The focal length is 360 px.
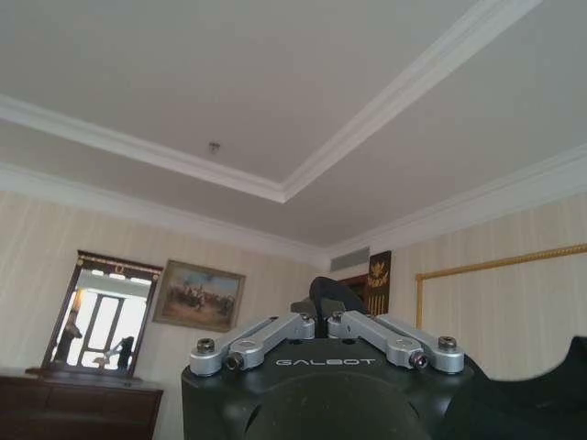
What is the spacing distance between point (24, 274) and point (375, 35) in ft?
10.522

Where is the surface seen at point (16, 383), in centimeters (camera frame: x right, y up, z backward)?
(-189.0, -109.1, -244.8)

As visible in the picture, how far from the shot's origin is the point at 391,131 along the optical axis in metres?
1.960

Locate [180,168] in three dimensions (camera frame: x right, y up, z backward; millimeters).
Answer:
(-871, 427, -2758)

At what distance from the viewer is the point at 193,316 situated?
3.448 m

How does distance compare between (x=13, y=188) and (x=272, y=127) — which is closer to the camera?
(x=272, y=127)

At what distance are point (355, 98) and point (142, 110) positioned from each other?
52.44 inches

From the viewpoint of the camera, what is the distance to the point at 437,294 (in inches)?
100.19

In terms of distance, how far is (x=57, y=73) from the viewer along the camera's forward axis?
204.2 centimetres

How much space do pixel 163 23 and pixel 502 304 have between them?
2305 millimetres

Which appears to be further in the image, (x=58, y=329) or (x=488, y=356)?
(x=58, y=329)

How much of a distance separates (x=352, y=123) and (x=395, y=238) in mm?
1387

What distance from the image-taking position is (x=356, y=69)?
1733 millimetres

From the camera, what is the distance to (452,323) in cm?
235.6

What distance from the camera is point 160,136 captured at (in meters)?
2.537

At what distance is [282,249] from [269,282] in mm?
398

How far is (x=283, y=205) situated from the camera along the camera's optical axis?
3.146 m

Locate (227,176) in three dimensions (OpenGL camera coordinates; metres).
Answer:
(-0.537, 0.381, -2.892)

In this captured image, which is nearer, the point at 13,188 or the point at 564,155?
the point at 564,155

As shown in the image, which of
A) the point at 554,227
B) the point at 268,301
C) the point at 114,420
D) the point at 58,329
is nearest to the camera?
the point at 554,227

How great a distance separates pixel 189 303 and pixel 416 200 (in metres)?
2.272

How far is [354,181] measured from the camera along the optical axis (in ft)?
8.441

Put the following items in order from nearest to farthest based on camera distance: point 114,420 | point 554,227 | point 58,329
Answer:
point 554,227 < point 114,420 < point 58,329
